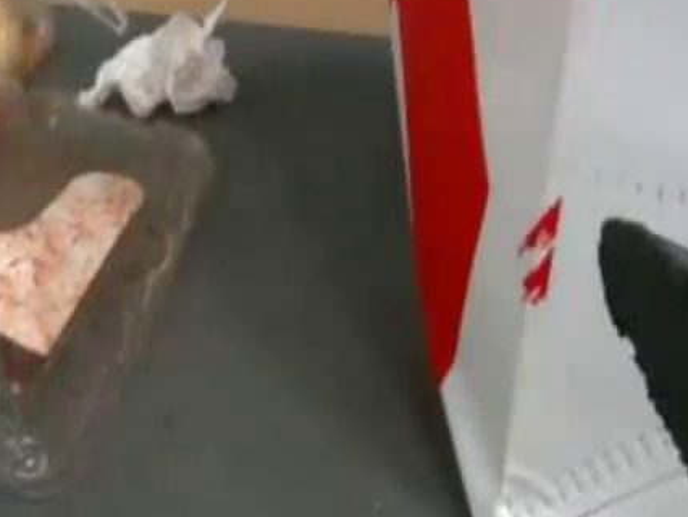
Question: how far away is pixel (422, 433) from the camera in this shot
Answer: 28.5 centimetres.

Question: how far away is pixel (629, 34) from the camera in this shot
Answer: 19.6 centimetres.

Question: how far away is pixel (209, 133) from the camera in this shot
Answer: 44.3 centimetres.

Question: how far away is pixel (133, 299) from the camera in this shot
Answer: 32.3 centimetres.

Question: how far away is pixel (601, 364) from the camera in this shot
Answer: 22.1 centimetres.

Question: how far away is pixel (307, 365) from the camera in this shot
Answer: 30.6 centimetres.

